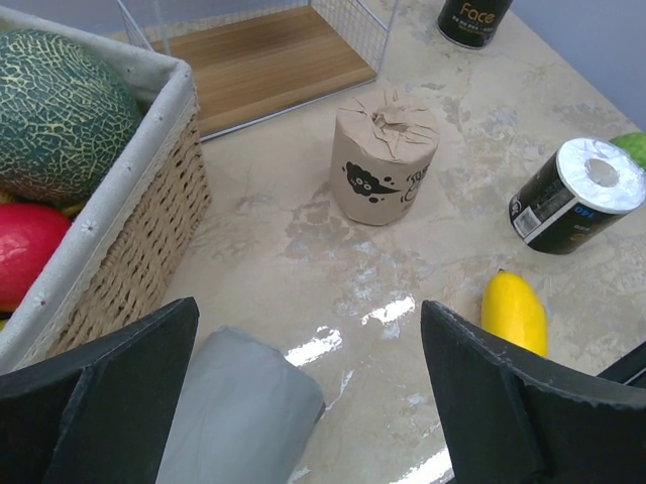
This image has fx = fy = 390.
Of the green fruit at pixel (71, 116) or the tan printed roll at pixel (387, 136), which would a left-moving sweep hit last?

the green fruit

If I want to set a napkin beside the tan printed roll at pixel (387, 136) on the side facing the green fruit at pixel (71, 116), which side of the tan printed roll at pixel (387, 136) is that in the image, left or right?

left

A laser rangefinder at the camera fires one pulse that strikes both the green fruit at pixel (71, 116) and the tan printed roll at pixel (387, 136). Does the reflection off the green fruit at pixel (71, 116) come back later?

no

